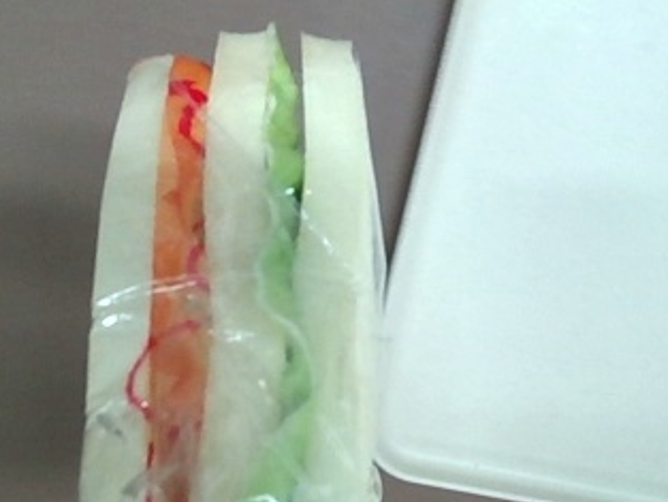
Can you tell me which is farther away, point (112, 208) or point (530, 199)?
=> Point (530, 199).
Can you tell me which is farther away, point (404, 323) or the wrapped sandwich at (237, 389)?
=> Point (404, 323).
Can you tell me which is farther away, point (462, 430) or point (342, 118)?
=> Point (462, 430).
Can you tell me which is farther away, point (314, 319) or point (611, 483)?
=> Point (611, 483).
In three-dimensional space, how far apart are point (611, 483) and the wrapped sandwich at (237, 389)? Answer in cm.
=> Approx. 33.2 centimetres.
